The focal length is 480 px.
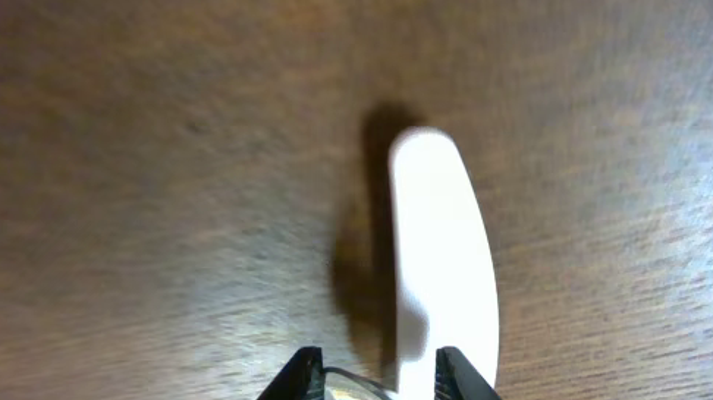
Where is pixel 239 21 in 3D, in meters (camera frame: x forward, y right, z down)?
(0.080, -0.019, -0.029)

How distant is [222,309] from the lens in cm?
10.8

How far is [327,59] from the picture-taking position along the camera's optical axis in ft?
0.267

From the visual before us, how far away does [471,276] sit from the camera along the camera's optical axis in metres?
0.094

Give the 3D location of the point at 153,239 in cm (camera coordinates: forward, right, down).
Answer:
(10.1, -4.2, 0.8)

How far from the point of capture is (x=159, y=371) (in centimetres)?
11.9

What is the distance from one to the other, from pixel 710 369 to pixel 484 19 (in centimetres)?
9.7

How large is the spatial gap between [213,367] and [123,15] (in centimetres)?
8.0

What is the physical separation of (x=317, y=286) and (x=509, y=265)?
41 mm

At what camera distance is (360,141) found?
3.44 inches

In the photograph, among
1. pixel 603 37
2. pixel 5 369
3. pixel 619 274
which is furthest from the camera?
pixel 5 369

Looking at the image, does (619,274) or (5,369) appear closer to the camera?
(619,274)

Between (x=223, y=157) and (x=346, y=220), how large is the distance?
26 mm

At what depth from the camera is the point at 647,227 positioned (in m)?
0.090

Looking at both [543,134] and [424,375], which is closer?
[543,134]

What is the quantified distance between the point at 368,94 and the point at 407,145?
11 mm

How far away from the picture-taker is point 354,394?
0.361 ft

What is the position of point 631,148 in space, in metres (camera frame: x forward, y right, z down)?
(0.083, 0.050, -0.009)

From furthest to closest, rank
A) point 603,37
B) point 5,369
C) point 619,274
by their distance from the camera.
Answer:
point 5,369 > point 619,274 > point 603,37

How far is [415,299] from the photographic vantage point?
97 mm

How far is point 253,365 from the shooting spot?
11.5 centimetres

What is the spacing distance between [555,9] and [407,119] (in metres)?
0.030
